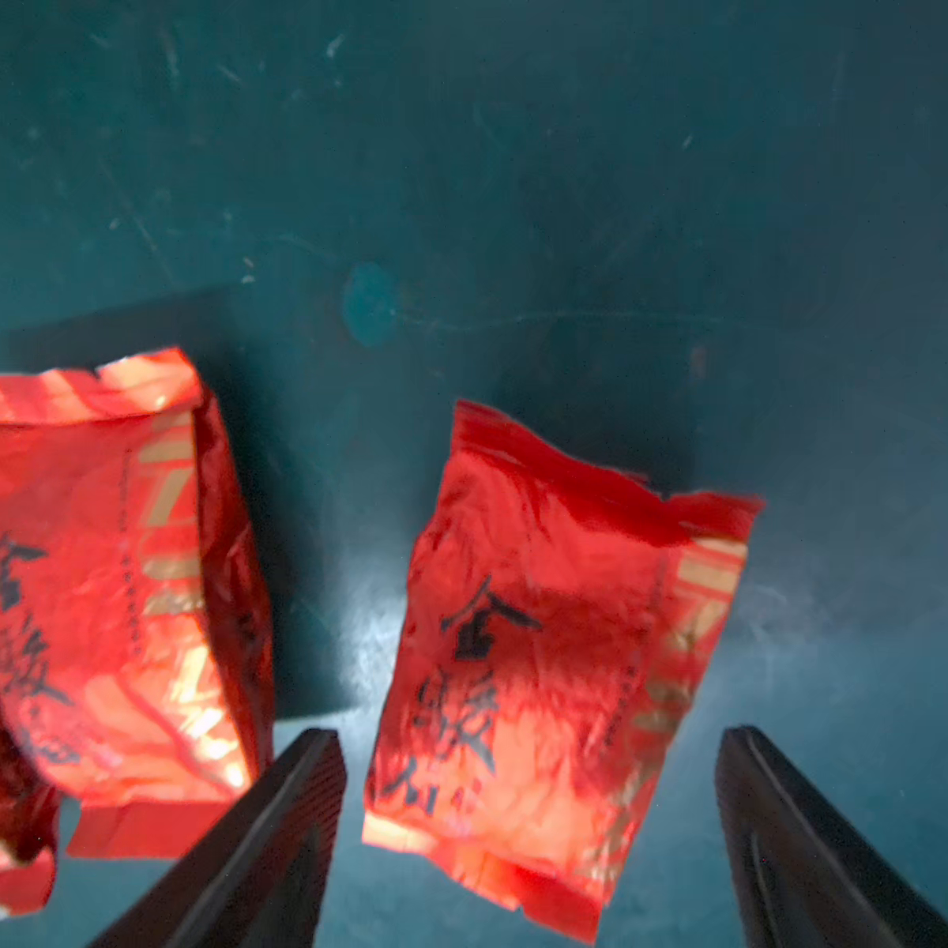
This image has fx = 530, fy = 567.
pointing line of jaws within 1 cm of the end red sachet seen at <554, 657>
no

